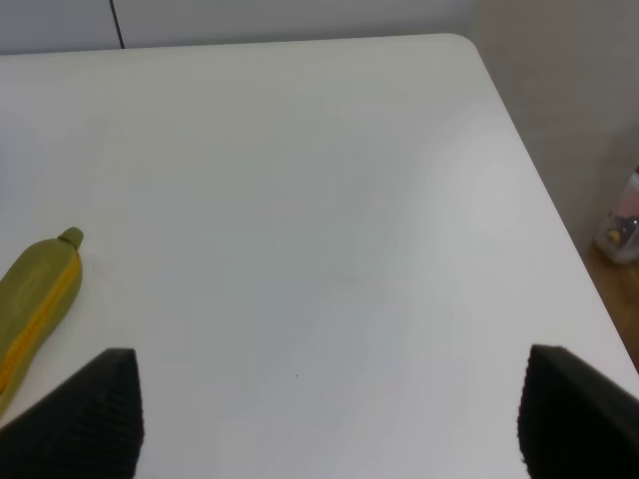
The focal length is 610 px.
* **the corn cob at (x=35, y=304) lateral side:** left
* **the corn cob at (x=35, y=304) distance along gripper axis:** 28.0cm
